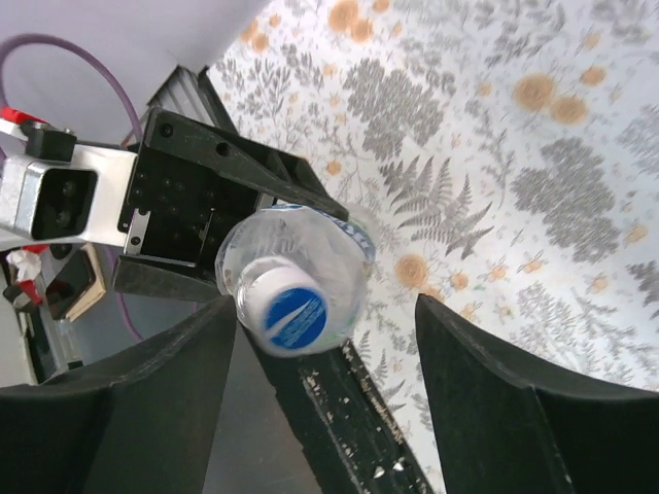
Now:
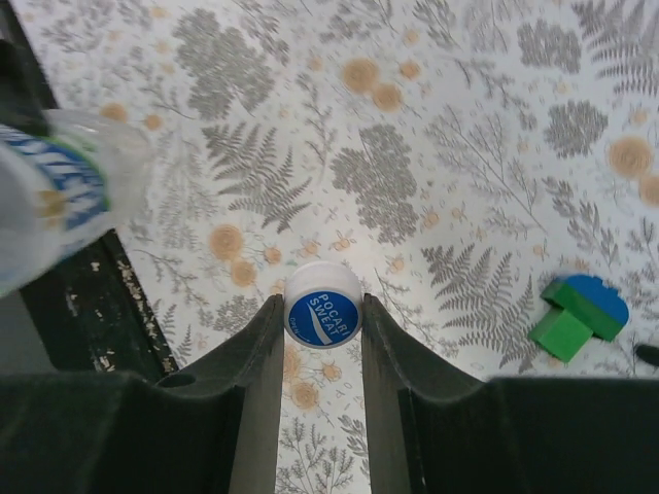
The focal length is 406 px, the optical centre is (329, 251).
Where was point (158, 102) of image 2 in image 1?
[336, 149]
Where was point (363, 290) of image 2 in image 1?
[561, 312]
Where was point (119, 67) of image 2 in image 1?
[300, 124]
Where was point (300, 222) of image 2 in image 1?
[484, 247]
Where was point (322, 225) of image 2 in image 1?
[509, 248]
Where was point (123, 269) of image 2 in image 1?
hidden
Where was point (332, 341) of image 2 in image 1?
moved
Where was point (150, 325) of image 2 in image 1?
[347, 350]
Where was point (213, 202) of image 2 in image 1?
[396, 234]
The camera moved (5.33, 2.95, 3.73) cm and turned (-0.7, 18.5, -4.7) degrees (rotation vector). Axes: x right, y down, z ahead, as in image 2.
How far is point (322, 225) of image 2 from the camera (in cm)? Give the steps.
Match in image 1: (509, 248)
Lens distortion: small
Without the rotation = (509, 248) rotated by (0.7, -18.5, 4.7) degrees = (367, 252)
Parallax in x = 367 - 322 = 45 px
Pixels from centre = 367 - 329 = 38 px
Depth = (focal length * move right - pixels from centre * move ahead) / parallax = (406 * 5.33 - 38 * 3.73) / 45 = (2163.98 - 141.74) / 45 = 2022.24 / 45 = 44.9 cm
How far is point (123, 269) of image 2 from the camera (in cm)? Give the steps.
Match in image 1: hidden, so can't triangulate
Estimated depth: about 48.0 cm
